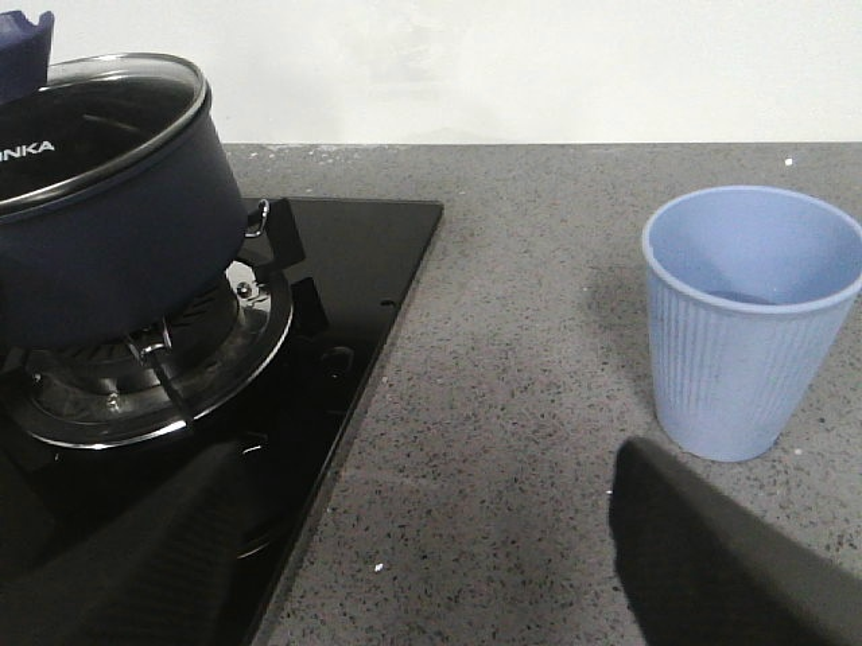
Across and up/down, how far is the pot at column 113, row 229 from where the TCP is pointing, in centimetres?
left by 14.2, then up by 0.0
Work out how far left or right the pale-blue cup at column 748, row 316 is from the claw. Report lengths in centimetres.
right by 10.9
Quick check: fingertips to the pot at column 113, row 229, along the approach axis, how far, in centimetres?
19.3
